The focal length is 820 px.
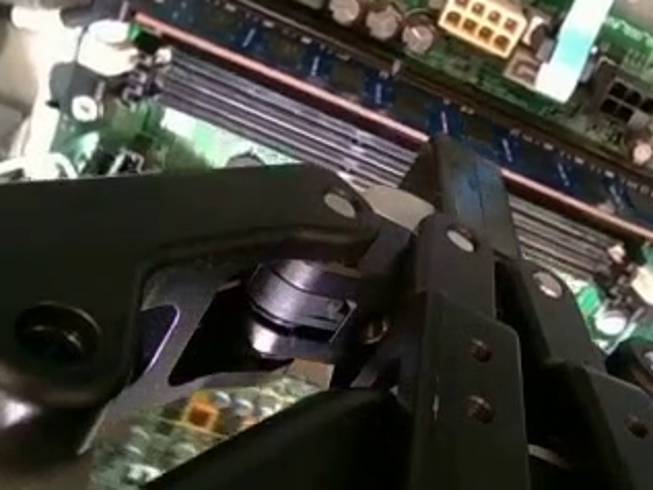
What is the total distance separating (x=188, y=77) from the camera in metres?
0.203

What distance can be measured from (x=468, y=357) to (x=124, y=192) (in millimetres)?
42

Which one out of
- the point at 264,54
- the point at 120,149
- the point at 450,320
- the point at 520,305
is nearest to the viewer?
the point at 450,320

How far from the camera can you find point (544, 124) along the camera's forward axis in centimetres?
19.9

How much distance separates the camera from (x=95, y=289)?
79 mm

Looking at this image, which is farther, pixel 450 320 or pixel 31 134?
pixel 31 134

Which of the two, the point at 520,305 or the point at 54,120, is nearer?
the point at 520,305

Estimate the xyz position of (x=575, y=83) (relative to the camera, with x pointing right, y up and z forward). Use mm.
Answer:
(62, 40, 196)

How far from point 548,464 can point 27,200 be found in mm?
62

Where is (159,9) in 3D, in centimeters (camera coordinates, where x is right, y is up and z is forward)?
(-3.4, 4.9, 17.1)

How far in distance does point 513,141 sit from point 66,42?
0.116m

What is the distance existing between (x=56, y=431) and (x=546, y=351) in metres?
0.061

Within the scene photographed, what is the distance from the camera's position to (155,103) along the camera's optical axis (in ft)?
0.693

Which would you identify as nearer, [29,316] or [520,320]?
[29,316]

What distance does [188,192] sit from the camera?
0.099 m

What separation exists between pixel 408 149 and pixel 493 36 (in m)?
0.038

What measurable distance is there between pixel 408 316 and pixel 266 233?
0.065 feet

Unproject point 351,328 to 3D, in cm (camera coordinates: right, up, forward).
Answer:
(0.4, -1.1, 11.2)

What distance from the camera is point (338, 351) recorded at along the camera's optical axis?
11.2cm

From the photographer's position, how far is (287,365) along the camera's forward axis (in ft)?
0.365

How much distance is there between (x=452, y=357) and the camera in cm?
8.8

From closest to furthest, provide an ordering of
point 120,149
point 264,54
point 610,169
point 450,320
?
point 450,320 < point 264,54 < point 610,169 < point 120,149

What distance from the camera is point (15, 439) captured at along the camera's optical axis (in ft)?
0.227
